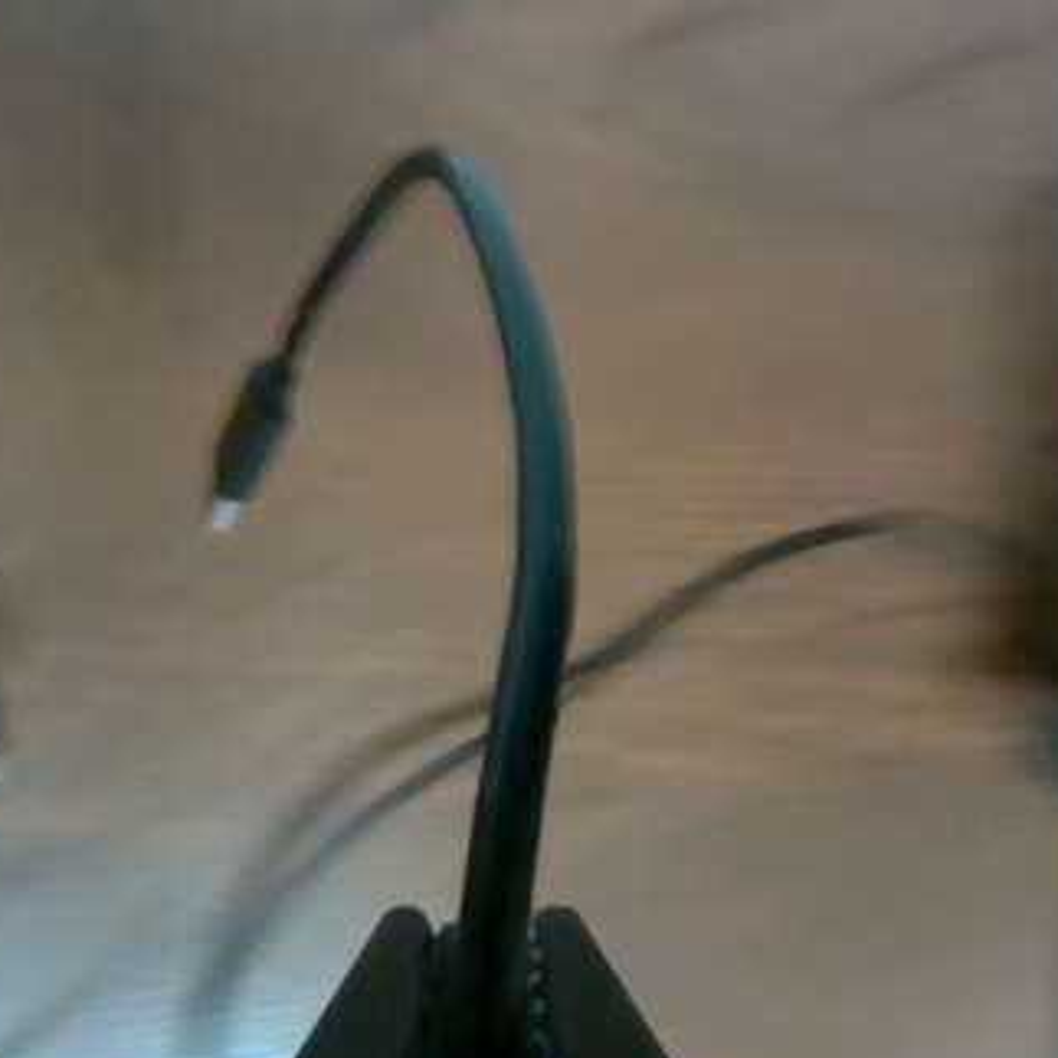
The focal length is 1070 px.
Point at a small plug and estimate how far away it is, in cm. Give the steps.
Location: (260, 420)
Endpoints: (213, 524), (287, 360)
Span in the image = √((287 − 213)² + (524 − 360)²) = 180 px
True span ≈ 5.5 cm
Depth = focal length × true span / span in the image = 1070 × 5.5 / 180 = 32.7 cm
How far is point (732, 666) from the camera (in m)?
0.37
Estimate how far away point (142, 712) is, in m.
0.30
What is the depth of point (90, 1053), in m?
0.29
